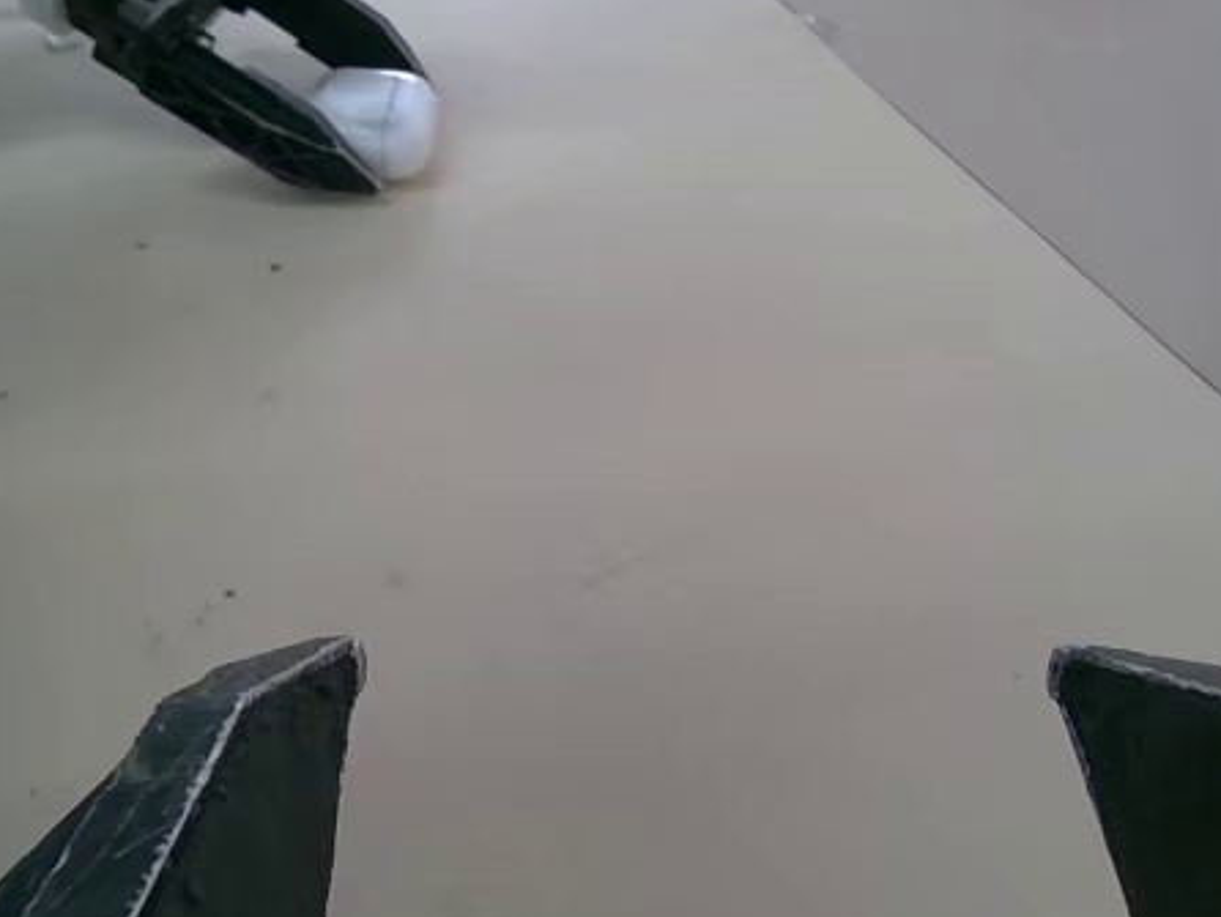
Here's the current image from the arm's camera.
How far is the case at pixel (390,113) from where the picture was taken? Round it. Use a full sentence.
The case at pixel (390,113) has a depth from the camera of 36 centimetres.
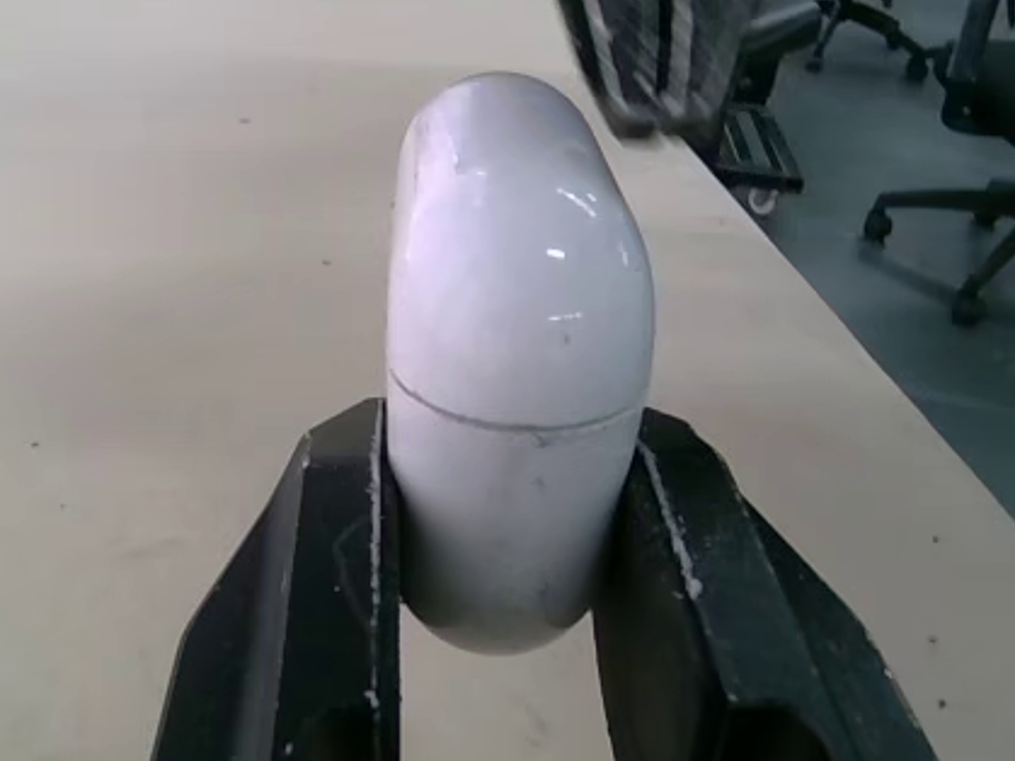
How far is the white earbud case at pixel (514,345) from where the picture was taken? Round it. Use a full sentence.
The white earbud case at pixel (514,345) has a depth from the camera of 6 centimetres.
